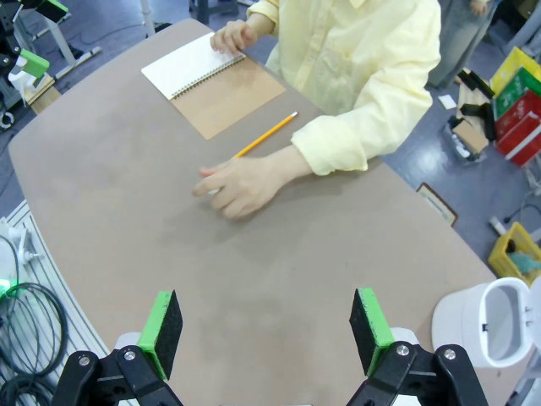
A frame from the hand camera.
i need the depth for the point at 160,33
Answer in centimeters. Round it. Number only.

69

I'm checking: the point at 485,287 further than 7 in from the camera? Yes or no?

Yes

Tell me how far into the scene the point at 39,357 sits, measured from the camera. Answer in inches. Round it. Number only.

20

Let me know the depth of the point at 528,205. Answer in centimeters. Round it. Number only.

162

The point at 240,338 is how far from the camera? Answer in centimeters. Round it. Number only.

44

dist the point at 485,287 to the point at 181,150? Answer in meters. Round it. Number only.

0.56

